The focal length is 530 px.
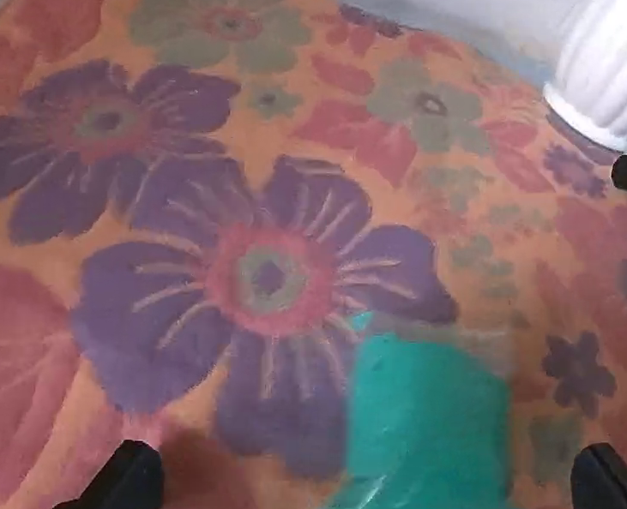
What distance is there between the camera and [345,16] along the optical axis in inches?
11.04

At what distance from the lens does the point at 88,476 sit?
10.5 centimetres

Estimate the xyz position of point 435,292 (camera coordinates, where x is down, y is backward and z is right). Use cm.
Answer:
(1.2, -16.5, 3.9)

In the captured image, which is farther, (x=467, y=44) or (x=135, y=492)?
(x=467, y=44)

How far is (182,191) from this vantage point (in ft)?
0.56

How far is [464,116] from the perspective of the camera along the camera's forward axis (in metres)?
0.24

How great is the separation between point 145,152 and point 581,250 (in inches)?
6.94

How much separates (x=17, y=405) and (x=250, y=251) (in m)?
0.08

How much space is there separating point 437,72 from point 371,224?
0.439ft

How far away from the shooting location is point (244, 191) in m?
0.18

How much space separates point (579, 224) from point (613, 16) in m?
0.12

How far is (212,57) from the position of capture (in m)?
0.23

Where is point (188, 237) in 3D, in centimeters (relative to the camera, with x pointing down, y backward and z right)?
(-0.5, -15.8, -3.8)

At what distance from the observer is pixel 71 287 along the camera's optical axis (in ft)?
0.45

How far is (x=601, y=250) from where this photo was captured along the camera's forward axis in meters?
0.20

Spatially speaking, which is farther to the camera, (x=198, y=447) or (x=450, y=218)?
(x=450, y=218)

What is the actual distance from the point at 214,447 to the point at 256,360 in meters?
0.03

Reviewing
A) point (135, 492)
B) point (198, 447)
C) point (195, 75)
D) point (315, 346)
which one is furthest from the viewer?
point (195, 75)

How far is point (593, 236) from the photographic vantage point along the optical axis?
210 millimetres

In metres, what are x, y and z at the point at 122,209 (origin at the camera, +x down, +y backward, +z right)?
(-0.015, -0.159, -0.061)

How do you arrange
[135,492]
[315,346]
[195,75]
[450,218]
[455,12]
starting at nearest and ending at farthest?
[135,492] → [315,346] → [450,218] → [195,75] → [455,12]

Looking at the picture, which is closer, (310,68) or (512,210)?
(512,210)
